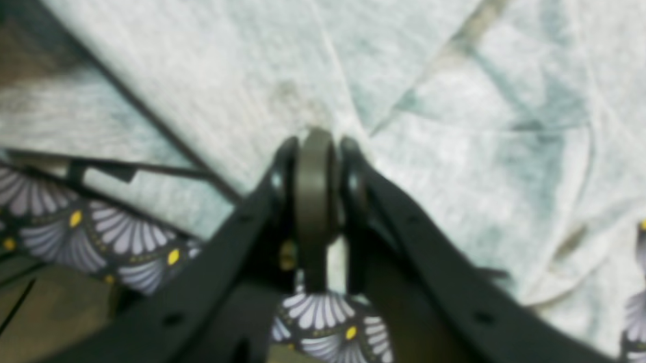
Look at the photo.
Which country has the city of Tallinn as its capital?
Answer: Tallinn is the capital of Estonia.
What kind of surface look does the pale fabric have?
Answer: Mottled, with soft creases
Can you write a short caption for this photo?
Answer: A dark gripper reaches down onto a crumpled piece of pale cloth.
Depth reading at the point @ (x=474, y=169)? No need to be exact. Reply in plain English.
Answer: That's 5 in.
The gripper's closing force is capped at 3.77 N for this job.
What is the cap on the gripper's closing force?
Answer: The closing force is capped at 3.77 N.
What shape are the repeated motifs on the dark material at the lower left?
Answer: They are shaped like open fans or scallops.
